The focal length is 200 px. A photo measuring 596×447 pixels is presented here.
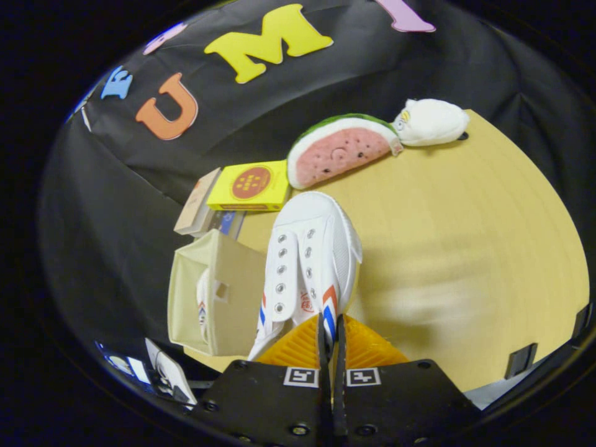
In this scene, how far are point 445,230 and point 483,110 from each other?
70.9cm

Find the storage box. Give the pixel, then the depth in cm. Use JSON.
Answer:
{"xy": [217, 297], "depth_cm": 30.2}

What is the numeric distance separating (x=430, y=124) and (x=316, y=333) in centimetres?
47.3

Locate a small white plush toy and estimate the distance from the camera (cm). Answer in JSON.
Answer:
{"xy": [431, 122], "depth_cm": 30.8}

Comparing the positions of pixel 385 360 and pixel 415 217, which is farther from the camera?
pixel 415 217

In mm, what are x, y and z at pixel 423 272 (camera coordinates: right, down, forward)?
(201, 93, 271)

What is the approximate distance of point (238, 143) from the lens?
0.725 meters

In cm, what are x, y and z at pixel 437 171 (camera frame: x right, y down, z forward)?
(31.0, -14.3, 35.9)

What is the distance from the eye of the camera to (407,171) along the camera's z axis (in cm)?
40.7

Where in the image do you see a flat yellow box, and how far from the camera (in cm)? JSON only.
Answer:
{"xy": [249, 185], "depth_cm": 58.5}

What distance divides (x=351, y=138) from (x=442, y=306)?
1.404 ft

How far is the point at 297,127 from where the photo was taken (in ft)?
2.153

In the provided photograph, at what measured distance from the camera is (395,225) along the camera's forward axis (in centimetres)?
35.3

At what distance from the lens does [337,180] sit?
0.512 metres

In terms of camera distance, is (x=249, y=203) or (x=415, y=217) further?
(x=249, y=203)

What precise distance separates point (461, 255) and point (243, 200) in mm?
548

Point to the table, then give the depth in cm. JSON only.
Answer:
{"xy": [469, 249], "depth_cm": 23.9}

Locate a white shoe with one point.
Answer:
(307, 266)

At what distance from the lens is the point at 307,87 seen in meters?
0.516

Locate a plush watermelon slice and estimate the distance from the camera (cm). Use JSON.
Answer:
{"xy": [338, 152], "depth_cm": 43.2}

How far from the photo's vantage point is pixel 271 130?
67.3 centimetres

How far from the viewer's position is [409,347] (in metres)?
0.209
